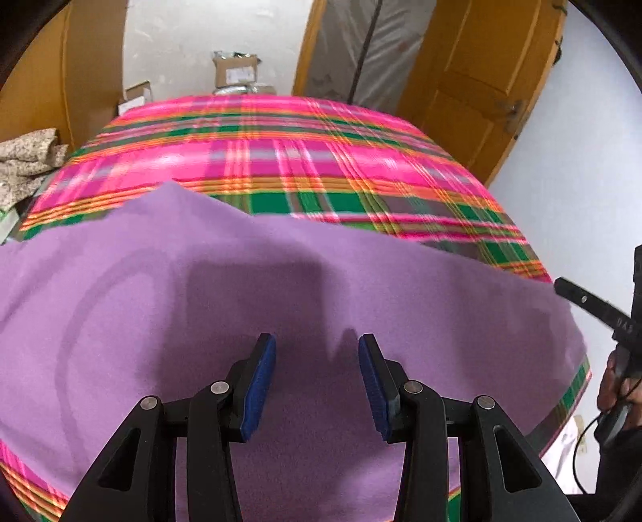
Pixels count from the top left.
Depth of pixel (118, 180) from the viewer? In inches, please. 7.8 in
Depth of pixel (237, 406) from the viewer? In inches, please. 2.7 in
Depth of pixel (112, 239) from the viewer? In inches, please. 5.2 in
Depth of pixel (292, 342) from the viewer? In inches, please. 5.3 in
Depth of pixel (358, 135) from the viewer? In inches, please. 15.0 in
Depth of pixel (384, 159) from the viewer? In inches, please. 13.2 in
